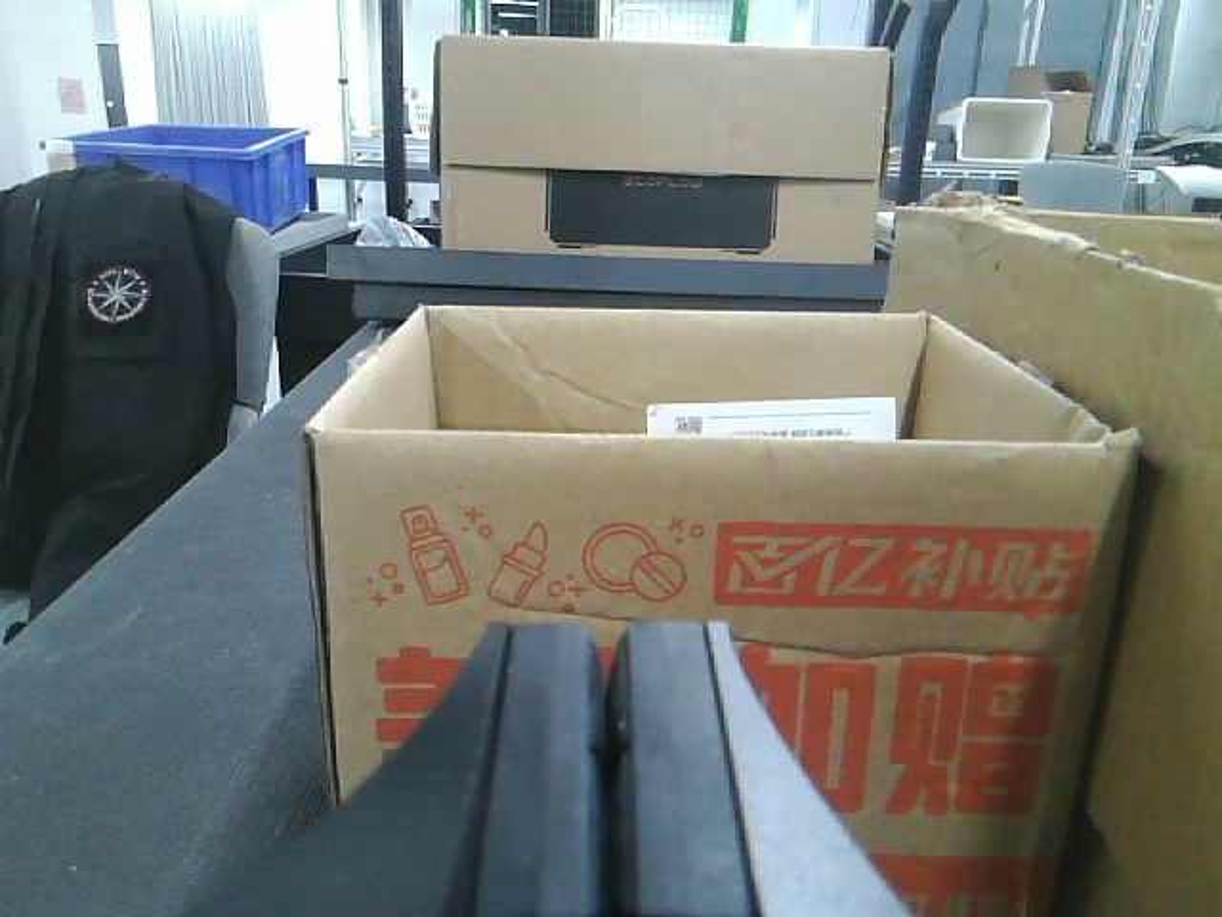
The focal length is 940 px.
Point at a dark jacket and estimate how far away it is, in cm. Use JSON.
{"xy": [107, 363], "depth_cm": 114.2}
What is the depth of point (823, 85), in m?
0.95
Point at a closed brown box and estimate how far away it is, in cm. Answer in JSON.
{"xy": [657, 149], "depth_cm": 96.1}
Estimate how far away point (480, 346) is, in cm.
37.1
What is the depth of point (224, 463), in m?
0.63
